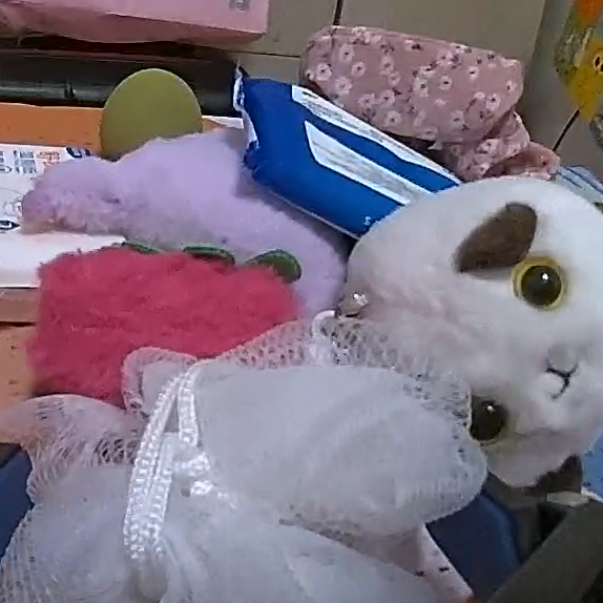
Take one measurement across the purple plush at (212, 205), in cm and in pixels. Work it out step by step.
Actual size ≈ 8.0 cm
Edges: (61, 162), (330, 240)
Apparent size = √((330 − 61)² + (240 − 162)²) = 280 px
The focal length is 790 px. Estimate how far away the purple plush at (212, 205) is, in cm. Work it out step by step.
Depth = focal length × actual size / apparent size = 790 × 8.0 / 280 = 22.6 cm
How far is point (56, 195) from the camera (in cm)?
21.2
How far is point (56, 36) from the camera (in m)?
0.88
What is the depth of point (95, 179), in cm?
21.6
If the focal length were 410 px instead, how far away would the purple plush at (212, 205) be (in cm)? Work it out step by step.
Depth = focal length × actual size / apparent size = 410 × 8.0 / 280 = 11.7 cm
